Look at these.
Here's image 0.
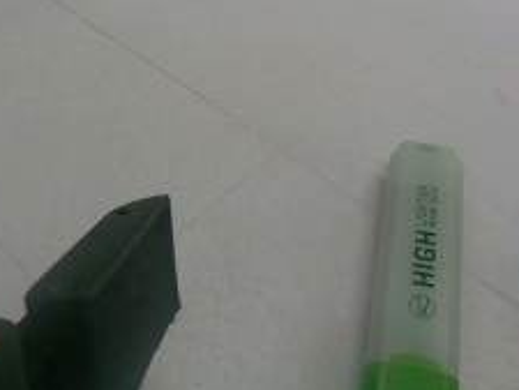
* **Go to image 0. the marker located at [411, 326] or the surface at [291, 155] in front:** The marker located at [411, 326]
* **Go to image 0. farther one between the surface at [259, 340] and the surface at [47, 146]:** The surface at [47, 146]
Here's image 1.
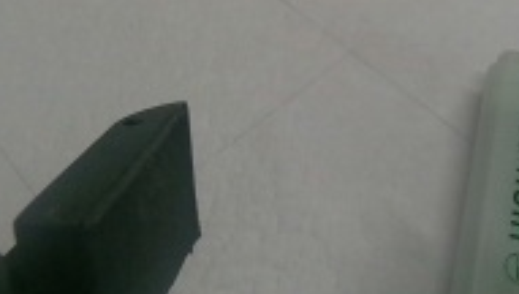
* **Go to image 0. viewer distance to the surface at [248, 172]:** 0.19 m
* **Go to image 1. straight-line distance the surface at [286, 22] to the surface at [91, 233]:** 0.13 m
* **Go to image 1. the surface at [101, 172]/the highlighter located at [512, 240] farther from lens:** The highlighter located at [512, 240]
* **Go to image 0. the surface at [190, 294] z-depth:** 0.16 m
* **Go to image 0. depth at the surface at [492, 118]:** 0.20 m
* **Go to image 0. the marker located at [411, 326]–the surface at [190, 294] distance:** 0.07 m
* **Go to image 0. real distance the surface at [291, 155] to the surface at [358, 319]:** 0.07 m
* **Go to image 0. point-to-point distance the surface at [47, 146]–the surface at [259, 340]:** 0.11 m
